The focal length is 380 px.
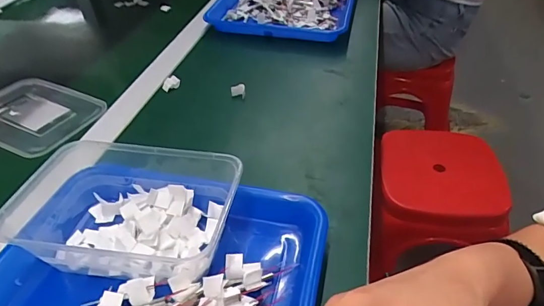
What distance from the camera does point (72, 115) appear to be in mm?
511

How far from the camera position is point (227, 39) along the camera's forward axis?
654 millimetres

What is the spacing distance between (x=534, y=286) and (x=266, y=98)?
36.4cm

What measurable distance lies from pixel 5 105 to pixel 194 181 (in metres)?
0.34

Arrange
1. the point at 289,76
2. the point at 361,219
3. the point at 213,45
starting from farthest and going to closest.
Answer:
the point at 213,45 > the point at 289,76 > the point at 361,219

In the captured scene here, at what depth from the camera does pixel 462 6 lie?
39.87 inches

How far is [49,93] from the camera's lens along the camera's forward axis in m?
0.54

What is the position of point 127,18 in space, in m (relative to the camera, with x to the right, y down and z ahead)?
(-0.306, -0.285, 0.823)

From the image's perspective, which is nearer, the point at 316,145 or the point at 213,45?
the point at 316,145

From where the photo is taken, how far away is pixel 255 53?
60.6cm

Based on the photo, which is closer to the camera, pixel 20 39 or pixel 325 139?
pixel 325 139

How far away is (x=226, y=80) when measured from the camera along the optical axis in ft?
1.76

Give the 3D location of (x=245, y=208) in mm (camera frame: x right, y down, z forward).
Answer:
(-24, 52, 363)

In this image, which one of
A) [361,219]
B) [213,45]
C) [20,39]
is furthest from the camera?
[20,39]

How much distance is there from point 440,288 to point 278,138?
29.6 centimetres

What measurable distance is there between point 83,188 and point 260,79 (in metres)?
0.27

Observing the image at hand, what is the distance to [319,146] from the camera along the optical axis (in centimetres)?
44.2

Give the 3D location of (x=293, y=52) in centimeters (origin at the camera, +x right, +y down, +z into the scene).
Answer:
(3.4, -16.0, 60.0)

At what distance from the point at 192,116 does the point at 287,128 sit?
12.7 cm

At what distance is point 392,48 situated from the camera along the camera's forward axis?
3.431ft

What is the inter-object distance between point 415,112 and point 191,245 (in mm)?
1490

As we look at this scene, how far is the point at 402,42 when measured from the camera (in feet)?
3.48

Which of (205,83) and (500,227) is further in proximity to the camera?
(500,227)
